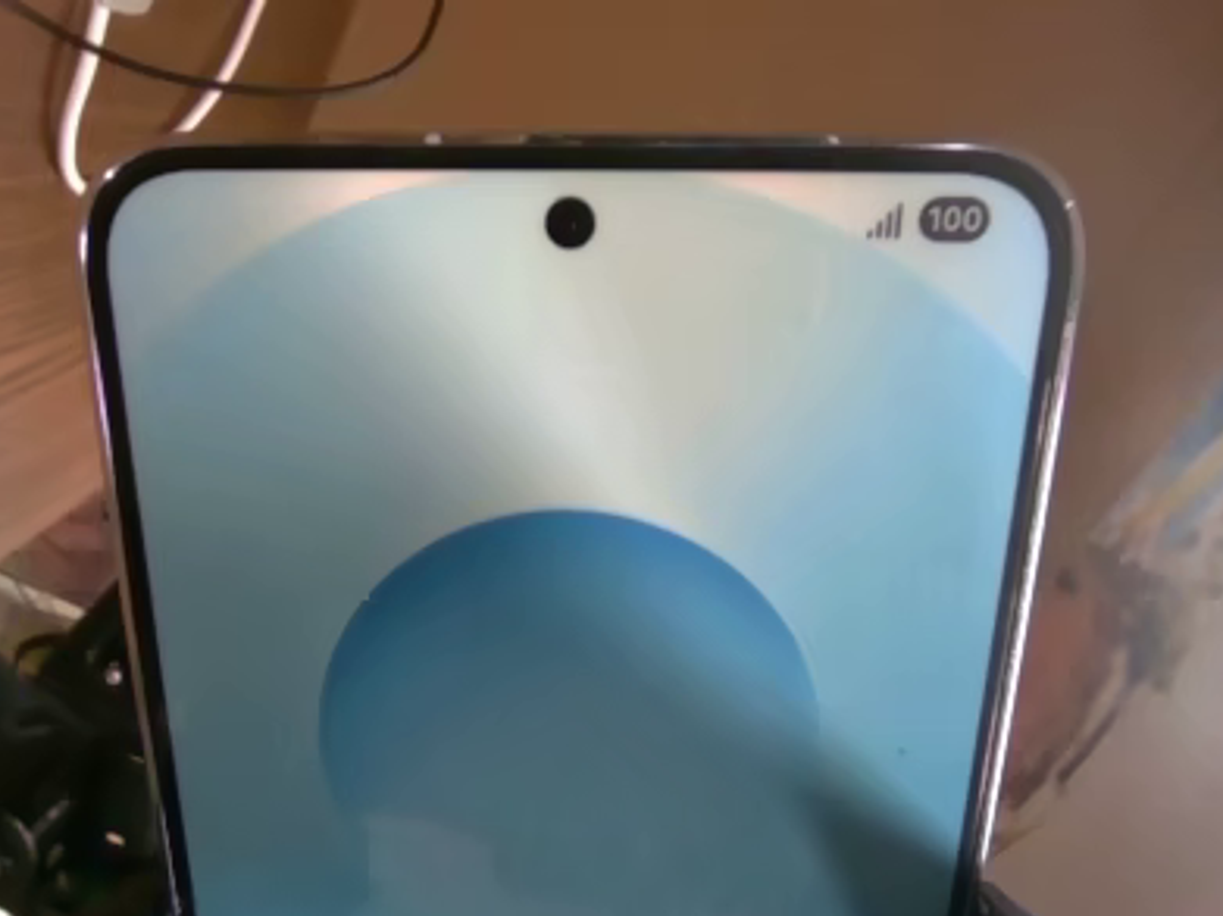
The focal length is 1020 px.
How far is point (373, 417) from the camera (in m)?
0.078
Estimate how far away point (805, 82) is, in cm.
78.0
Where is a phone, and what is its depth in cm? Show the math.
Location: (580, 407)
Edge pixels: (132, 631), (1018, 631)
Size in pixels = 1018 - 132 = 886 px
True size ~ 7.2 cm
Depth = focal length * true size / size in pixels = 1020 * 7.2 / 886 = 8.3 cm
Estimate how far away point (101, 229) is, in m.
0.074
